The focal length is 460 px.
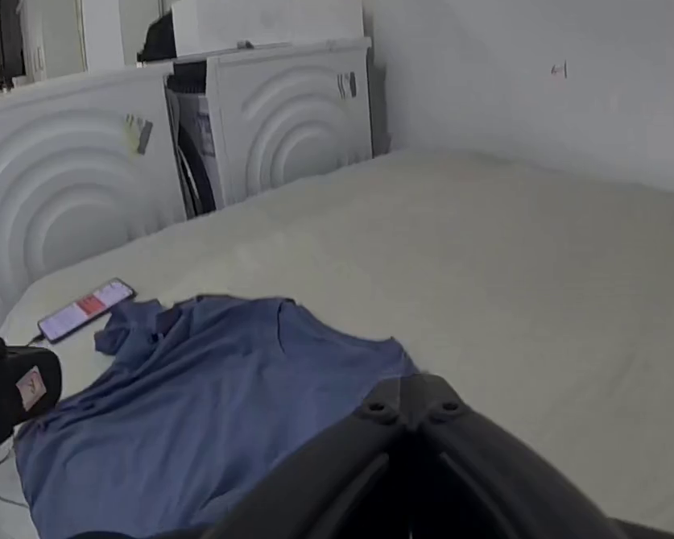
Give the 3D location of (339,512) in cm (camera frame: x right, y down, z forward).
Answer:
(-0.1, 4.0, 7.0)

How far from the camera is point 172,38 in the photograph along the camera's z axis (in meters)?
1.143

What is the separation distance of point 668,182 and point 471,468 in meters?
1.143

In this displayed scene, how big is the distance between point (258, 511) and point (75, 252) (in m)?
1.028

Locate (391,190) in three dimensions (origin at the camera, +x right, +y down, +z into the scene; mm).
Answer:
(120, -174, 997)

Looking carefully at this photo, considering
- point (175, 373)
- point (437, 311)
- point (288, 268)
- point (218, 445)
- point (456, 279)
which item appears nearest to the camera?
point (218, 445)

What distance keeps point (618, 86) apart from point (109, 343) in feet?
3.820

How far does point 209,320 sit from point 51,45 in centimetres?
518.2

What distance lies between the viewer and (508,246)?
2.313ft

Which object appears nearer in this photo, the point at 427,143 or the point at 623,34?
the point at 623,34

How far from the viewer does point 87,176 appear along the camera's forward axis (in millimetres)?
895

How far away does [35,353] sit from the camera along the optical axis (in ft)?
0.702

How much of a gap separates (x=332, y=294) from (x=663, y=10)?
95.7 cm

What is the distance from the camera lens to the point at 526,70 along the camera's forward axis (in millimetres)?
1072

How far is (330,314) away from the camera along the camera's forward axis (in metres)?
0.607

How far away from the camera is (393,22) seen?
1.340 metres

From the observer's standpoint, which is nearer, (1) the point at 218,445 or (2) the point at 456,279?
(1) the point at 218,445

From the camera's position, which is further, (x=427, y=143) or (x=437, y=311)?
(x=427, y=143)

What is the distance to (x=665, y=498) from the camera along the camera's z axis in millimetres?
285

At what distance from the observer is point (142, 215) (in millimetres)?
1016

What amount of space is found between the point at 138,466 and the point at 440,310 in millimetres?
400

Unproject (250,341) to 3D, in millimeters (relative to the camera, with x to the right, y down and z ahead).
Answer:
(-108, 89, 562)

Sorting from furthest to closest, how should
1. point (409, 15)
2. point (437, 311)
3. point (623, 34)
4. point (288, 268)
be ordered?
point (409, 15)
point (623, 34)
point (288, 268)
point (437, 311)
